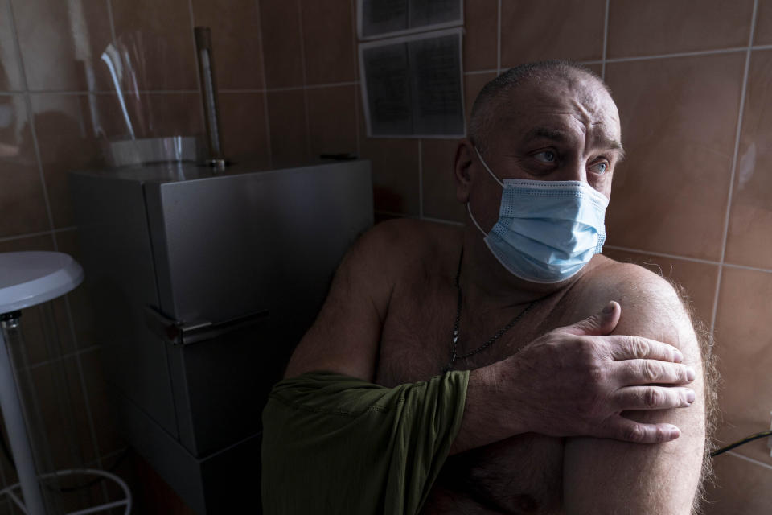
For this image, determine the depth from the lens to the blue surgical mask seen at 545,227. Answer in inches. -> 29.2
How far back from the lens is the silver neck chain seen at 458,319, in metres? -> 0.849
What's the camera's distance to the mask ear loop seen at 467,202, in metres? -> 0.849
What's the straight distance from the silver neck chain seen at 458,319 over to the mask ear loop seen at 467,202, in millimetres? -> 139
